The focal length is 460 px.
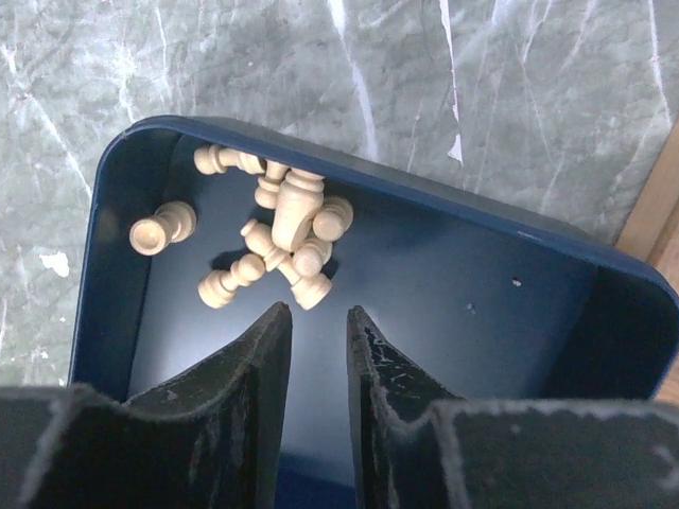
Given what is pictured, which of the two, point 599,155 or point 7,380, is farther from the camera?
point 7,380

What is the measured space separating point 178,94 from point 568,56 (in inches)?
5.90

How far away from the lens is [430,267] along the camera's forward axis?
194mm

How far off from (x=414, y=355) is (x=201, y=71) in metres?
0.15

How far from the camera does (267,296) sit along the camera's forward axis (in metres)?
0.20

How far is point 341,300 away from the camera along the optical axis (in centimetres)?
20.0

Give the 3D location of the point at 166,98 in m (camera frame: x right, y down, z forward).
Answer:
(-0.069, -0.062, 0.182)

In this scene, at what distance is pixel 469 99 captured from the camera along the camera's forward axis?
176mm

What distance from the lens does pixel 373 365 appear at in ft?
0.30

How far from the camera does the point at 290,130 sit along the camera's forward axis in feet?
0.60

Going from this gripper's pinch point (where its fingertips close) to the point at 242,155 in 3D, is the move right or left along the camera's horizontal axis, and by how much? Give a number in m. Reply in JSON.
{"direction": "left", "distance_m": 0.029}

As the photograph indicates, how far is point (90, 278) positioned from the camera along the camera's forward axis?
0.14 m

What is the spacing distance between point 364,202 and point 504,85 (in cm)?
6.9

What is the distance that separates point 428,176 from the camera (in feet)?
0.61

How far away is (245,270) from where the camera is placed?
18.0 cm

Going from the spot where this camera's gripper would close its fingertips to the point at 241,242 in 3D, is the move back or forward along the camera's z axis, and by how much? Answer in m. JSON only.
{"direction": "forward", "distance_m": 0.045}

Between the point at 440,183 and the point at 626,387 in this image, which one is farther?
the point at 440,183

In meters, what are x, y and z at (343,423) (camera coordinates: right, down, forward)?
(0.002, 0.081, 0.218)

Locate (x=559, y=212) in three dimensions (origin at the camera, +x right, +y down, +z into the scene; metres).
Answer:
(0.090, -0.017, 0.187)

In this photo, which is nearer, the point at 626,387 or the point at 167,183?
the point at 626,387

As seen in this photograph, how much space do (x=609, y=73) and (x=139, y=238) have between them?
0.605ft

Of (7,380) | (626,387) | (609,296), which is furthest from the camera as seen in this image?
(7,380)

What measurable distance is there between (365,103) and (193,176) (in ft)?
0.25

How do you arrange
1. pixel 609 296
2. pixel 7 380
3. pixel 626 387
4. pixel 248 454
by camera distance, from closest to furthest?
pixel 248 454 < pixel 626 387 < pixel 609 296 < pixel 7 380

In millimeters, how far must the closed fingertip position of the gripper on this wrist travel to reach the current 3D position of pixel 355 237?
51

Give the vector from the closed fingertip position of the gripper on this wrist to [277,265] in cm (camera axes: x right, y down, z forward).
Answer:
(-1.8, -1.4, 3.5)

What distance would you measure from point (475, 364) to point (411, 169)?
0.09 metres
